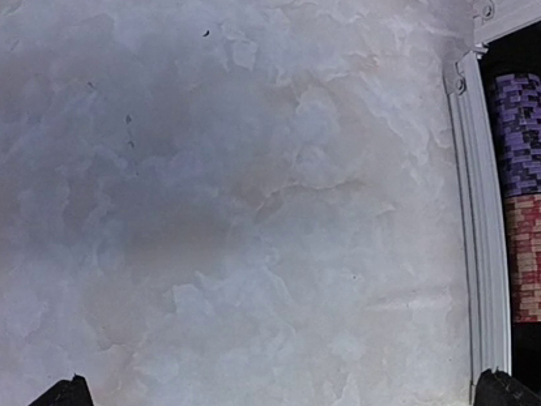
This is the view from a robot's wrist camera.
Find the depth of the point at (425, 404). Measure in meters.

That's 0.23 meters.

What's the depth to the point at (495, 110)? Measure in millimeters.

Looks like 235 millimeters.

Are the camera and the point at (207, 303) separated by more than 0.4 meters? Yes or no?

no

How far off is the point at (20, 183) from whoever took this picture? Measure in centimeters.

20 centimeters or so.

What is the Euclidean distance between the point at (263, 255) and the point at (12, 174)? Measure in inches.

roughly 5 inches

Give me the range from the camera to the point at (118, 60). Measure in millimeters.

Its depth is about 224 millimeters.

